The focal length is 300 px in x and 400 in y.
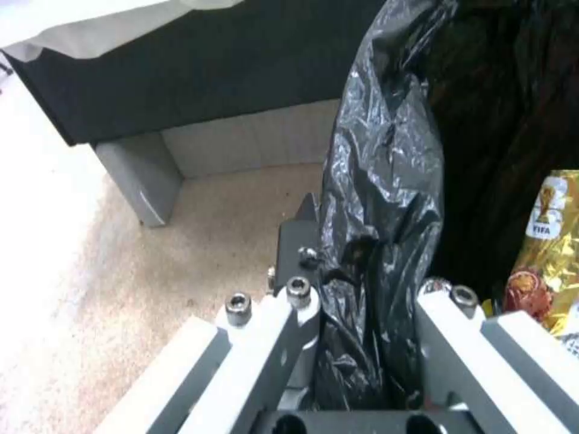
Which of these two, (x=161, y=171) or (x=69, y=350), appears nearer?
(x=69, y=350)

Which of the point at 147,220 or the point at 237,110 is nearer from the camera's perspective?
the point at 237,110

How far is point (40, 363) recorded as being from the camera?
48.7cm

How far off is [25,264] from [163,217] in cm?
33.2

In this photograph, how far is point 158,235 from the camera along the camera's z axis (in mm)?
580

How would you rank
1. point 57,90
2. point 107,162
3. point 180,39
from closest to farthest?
1. point 180,39
2. point 57,90
3. point 107,162

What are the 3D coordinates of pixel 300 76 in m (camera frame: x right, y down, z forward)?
(0.016, -0.135, 0.369)

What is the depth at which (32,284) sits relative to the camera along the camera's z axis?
59.2cm

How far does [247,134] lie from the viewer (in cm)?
57.7

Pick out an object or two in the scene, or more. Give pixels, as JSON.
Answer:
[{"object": "black liner", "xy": [374, 254]}]

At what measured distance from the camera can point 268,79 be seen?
0.376 metres

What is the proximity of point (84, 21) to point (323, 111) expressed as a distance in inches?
14.32

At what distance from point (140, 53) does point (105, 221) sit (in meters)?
0.375

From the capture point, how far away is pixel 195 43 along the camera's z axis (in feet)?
1.176

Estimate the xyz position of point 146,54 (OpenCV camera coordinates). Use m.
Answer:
(-0.183, -0.160, 0.376)

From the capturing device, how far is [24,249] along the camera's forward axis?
0.655m

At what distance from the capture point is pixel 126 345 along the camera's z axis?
1.519ft

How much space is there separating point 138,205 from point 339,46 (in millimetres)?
434
